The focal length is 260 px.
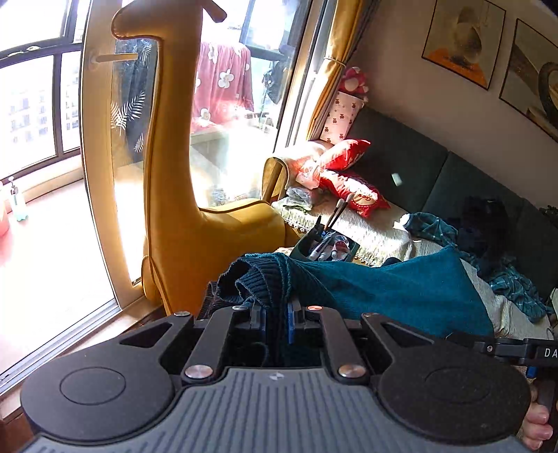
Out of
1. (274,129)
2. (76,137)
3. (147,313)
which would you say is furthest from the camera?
(76,137)

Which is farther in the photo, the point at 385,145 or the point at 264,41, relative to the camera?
the point at 385,145

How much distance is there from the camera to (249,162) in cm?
136.1

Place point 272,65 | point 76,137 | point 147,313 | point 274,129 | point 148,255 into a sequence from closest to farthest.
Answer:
point 148,255, point 147,313, point 272,65, point 274,129, point 76,137

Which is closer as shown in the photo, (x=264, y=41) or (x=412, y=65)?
(x=264, y=41)

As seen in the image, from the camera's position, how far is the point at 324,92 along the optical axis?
1.325 metres

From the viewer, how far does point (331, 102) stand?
55.15 inches

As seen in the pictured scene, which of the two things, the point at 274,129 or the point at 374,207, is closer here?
the point at 374,207

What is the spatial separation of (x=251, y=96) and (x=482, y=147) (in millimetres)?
1443

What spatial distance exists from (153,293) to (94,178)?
1.698ft

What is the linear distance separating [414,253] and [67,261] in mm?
1767

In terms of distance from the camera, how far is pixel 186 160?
620mm

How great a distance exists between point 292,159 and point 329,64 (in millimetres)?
631

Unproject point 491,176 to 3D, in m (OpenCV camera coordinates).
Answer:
(1.379, -0.354, 1.223)

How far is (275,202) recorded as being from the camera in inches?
47.30

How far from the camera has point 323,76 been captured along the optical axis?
1273 millimetres

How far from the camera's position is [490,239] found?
3.515ft

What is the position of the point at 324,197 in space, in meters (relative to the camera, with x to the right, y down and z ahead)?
(0.237, -0.165, 1.251)

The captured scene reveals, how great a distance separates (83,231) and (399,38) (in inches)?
91.50

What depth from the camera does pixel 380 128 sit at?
142.3cm

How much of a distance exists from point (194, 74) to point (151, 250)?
0.514 m

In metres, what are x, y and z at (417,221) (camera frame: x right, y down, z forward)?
(0.757, -0.057, 1.249)

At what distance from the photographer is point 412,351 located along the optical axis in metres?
0.063
